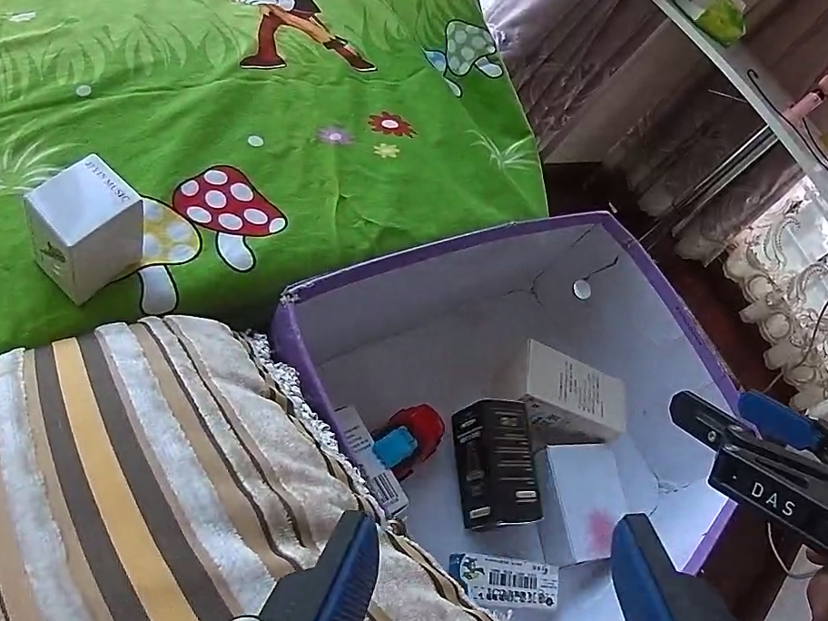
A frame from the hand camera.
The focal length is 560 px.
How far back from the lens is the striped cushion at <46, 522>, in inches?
3.9 inches

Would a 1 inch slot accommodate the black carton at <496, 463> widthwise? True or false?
False

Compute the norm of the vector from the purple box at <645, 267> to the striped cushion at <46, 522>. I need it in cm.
43.5 centimetres

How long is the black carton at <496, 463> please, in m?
0.086 metres

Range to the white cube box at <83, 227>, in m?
0.170 metres

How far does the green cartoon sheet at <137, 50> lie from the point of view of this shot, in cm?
26.8 centimetres

